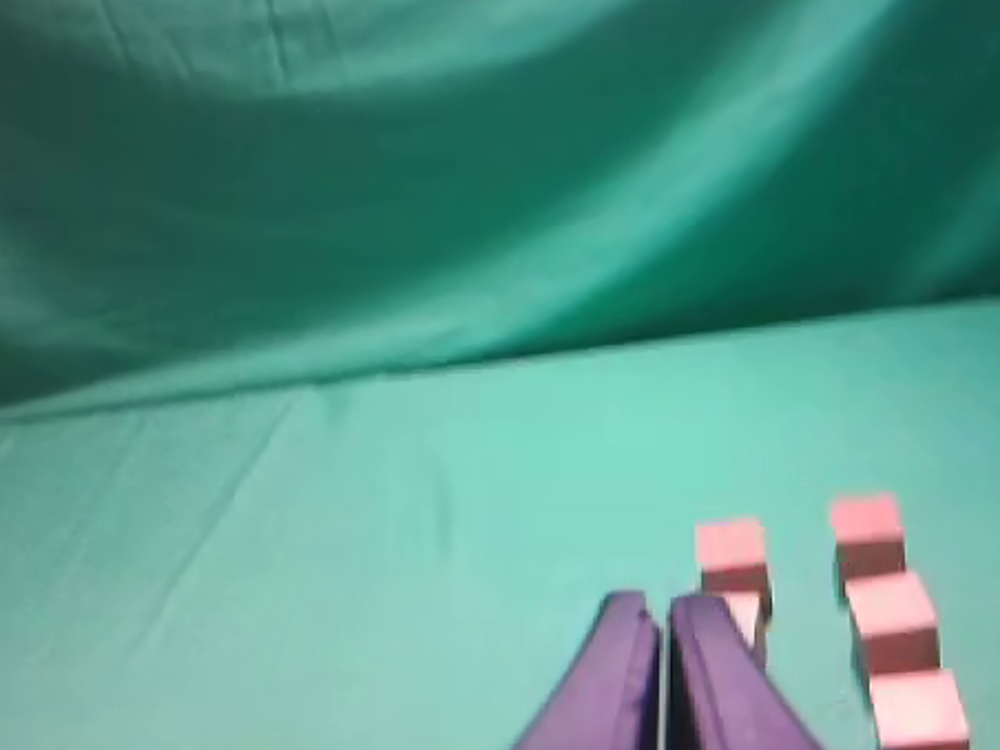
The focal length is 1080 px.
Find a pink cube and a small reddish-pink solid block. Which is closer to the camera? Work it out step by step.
Pink cube: at (868, 527), depth ≈ 47.3 cm
Small reddish-pink solid block: at (892, 611), depth ≈ 42.4 cm
Depths: 42.4 < 47.3
Closer: small reddish-pink solid block
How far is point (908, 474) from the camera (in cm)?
53.0
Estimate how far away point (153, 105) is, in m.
0.681
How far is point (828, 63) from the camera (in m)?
0.646
